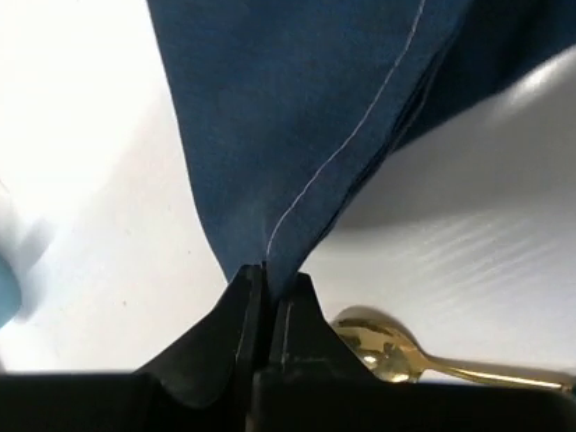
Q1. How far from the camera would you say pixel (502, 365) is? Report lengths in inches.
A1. About 7.8 inches from the camera.

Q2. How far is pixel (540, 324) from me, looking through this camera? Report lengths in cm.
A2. Close to 18.5 centimetres.

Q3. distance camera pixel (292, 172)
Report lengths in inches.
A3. 7.8 inches or so.

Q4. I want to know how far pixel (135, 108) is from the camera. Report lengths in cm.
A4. 26.0 centimetres, roughly.

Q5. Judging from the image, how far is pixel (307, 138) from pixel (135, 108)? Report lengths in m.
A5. It's about 0.107 metres.

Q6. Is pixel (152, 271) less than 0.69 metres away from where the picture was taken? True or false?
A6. True.

